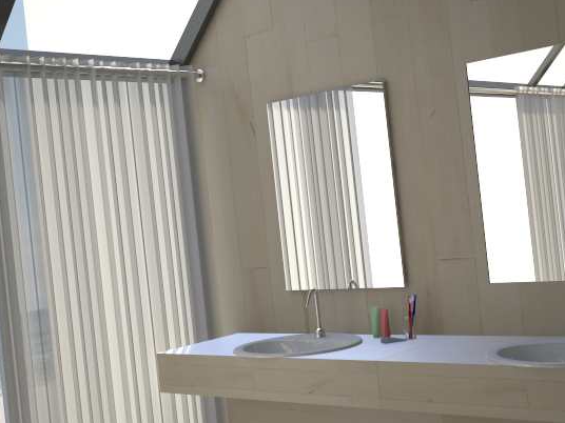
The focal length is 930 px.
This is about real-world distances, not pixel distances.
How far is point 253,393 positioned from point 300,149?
3.64 feet

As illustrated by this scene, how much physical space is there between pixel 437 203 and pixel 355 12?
900mm

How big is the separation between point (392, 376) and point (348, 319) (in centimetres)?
80

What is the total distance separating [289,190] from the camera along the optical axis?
14.0 ft

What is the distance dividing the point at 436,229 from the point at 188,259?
1264 millimetres

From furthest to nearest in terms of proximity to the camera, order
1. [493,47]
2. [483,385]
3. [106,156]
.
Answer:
[106,156] > [493,47] > [483,385]

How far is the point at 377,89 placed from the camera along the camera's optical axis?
3896 millimetres

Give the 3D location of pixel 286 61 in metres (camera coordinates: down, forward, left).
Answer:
(-0.68, 4.25, -0.02)

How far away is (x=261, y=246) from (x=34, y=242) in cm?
108

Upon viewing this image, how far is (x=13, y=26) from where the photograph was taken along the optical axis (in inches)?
558

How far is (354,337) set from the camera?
3922mm

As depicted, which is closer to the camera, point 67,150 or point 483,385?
point 483,385

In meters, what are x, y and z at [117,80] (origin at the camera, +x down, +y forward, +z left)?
(-0.59, 4.20, 0.74)

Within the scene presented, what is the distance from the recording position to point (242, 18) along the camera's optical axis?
4.40m

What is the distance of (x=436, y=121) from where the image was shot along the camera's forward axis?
3746 millimetres

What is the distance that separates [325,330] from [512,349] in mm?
1105

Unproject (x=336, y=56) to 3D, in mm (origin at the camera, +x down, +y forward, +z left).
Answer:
(-677, 4054, -236)

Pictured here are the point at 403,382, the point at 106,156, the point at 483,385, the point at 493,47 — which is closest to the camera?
the point at 483,385

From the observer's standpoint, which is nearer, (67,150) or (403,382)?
(403,382)

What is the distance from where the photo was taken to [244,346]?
401cm

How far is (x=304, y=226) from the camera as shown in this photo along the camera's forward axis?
421 cm

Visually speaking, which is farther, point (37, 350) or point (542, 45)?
point (37, 350)

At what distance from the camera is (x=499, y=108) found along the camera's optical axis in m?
3.57
